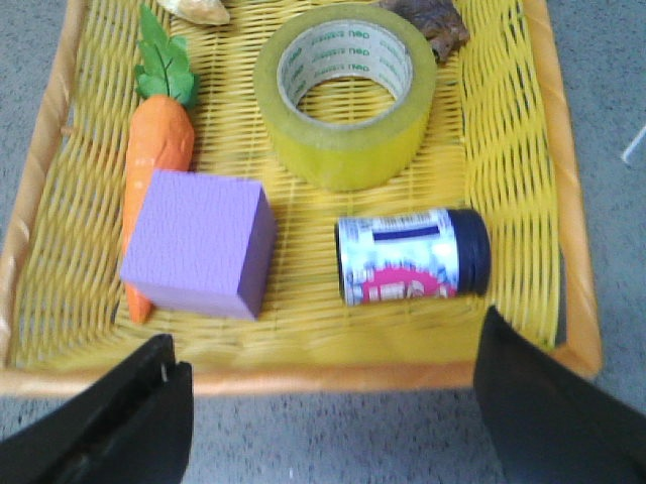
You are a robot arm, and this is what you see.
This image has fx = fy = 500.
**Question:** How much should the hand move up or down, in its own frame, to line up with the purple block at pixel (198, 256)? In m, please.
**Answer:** The up/down offset of the purple block at pixel (198, 256) from the tool axis, in the tool frame, is 0.028 meters down.

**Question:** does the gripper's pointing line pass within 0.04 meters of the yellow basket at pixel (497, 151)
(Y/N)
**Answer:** N.

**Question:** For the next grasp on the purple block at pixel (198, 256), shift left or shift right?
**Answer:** Hmm, left.

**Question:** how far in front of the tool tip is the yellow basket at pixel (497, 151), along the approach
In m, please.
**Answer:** 0.202 meters forward.

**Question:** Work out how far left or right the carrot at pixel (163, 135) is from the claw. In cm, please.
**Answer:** 10.2 centimeters to the left.

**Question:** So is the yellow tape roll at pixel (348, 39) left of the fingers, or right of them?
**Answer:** The answer is right.

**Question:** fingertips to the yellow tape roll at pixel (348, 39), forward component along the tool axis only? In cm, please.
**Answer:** 25.6 centimeters more.

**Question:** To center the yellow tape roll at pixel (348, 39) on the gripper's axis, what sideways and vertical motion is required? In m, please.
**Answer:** The gripper should go 0.014 meters to the right and 0.073 meters up.

